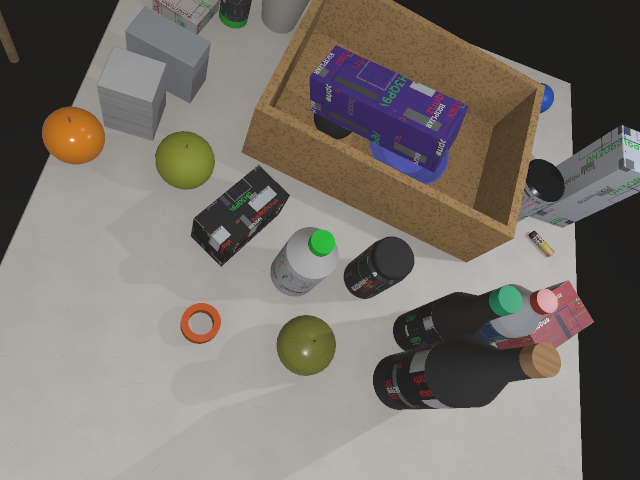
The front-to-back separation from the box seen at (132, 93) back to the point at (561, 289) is 11.9 centimetres.
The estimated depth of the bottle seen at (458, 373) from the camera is 50.8 centimetres.
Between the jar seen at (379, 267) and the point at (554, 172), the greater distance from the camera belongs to the point at (554, 172).
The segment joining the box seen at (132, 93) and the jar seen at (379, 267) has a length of 38.0 centimetres.
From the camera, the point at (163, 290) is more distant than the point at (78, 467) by 9.1 centimetres.
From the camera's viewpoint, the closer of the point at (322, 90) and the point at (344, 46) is the point at (322, 90).
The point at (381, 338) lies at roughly 71.7 centimetres from the camera.
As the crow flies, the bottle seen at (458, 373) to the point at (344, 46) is 61.1 centimetres.
